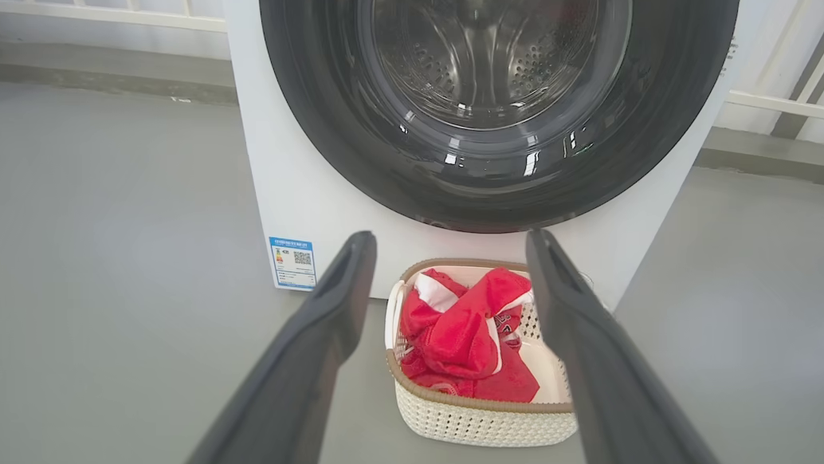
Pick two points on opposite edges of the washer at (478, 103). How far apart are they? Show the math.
Actual span ≈ 61.1 cm
Edge pixels: (240, 103), (721, 103)
Span in the image = 721 − 240 = 481 px
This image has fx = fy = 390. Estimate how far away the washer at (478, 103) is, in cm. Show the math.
Distance from the camera = focal length × actual span ÷ span in the image = 390 × 61.1 ÷ 481 = 49.5 cm
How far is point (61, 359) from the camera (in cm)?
53.8
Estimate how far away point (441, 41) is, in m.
0.485
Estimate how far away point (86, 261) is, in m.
0.698
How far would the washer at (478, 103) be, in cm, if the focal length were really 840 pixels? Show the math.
Distance from the camera = focal length × actual span ÷ span in the image = 840 × 61.1 ÷ 481 = 106.7 cm
